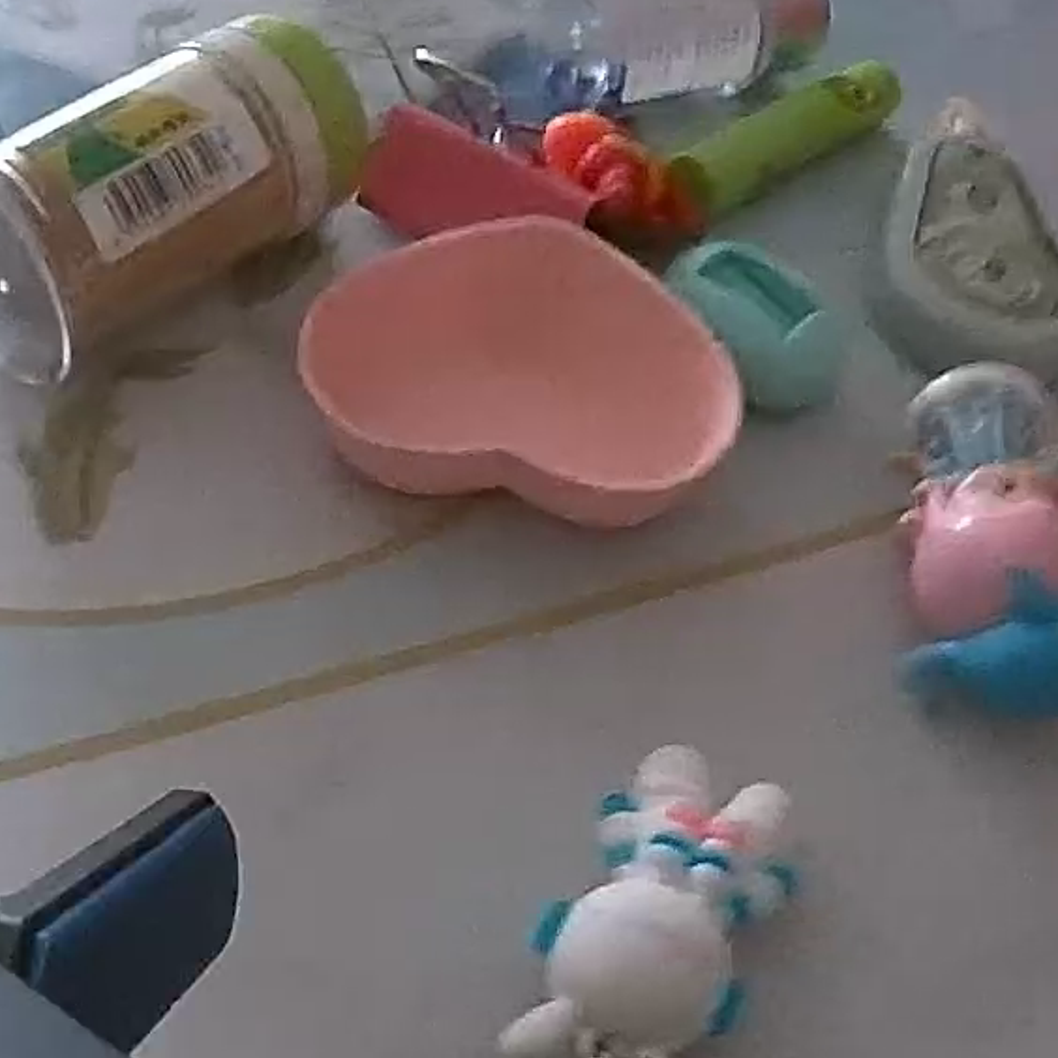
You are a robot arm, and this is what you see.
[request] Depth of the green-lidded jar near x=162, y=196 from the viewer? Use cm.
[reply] It's roughly 22.9 cm from the lens.
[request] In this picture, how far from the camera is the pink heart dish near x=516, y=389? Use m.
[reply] The pink heart dish near x=516, y=389 sits about 0.251 m away.
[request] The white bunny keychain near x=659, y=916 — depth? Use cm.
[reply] It's roughly 17.3 cm from the lens.
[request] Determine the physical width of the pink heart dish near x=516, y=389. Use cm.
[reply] Around 7.7 cm across.
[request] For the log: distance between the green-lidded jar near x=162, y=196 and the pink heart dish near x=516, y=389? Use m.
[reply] About 0.072 m, straight-line.
